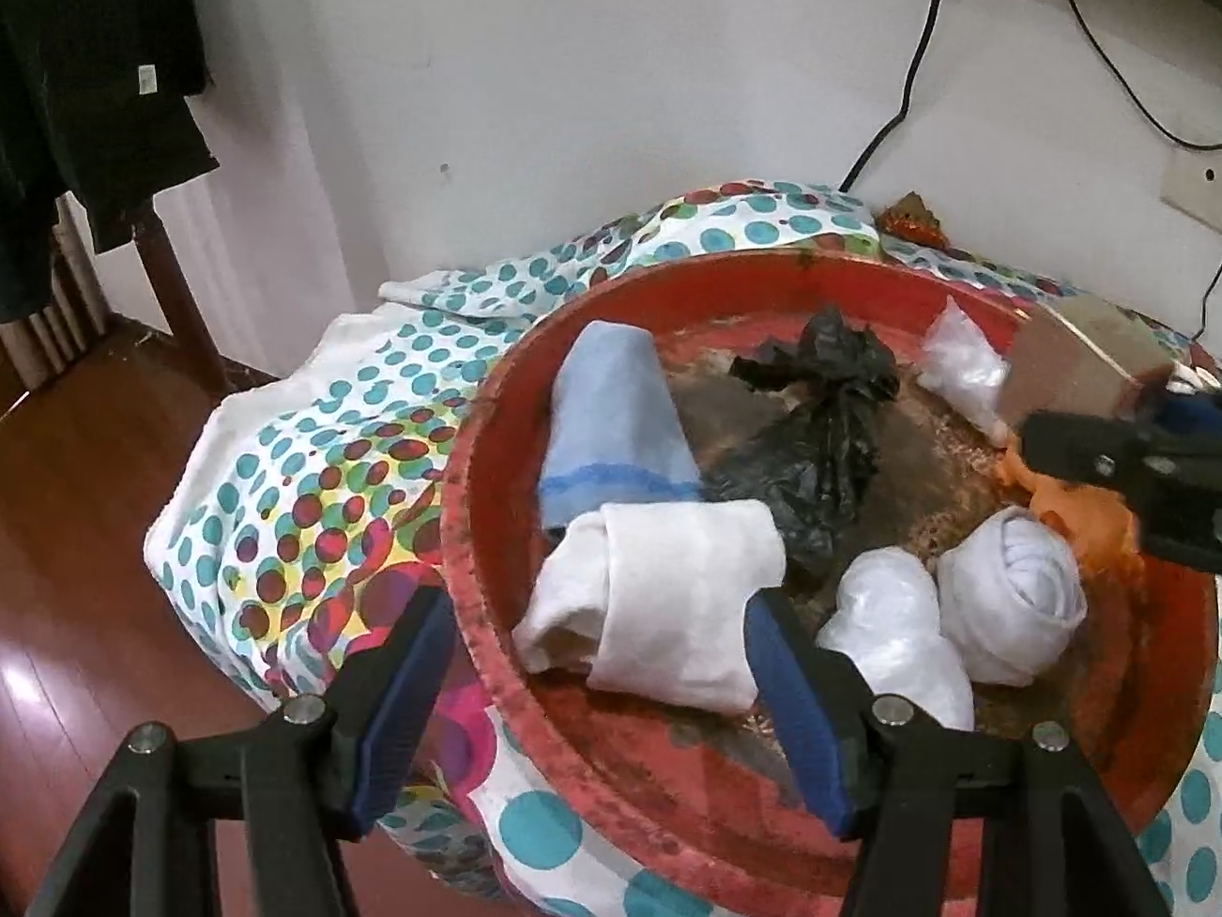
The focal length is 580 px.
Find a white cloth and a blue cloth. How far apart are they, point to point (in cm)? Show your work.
White cloth: at (641, 598), depth: about 14.1 cm
Blue cloth: at (619, 446), depth: about 19.7 cm
Difference across the image: about 3.8 cm
Depth difference = 19.7 - 14.1 = 5.6 cm
Distance = sqrt(difference across the image^2 + depth difference^2) = sqrt(3.8^2 + 5.6^2) = 6.8 cm
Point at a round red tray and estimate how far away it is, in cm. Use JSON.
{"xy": [709, 818], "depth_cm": 13.4}
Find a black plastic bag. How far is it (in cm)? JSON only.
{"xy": [813, 463], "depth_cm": 20.1}
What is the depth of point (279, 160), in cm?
71.9
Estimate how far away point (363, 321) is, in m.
0.59
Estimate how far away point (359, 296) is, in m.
0.84
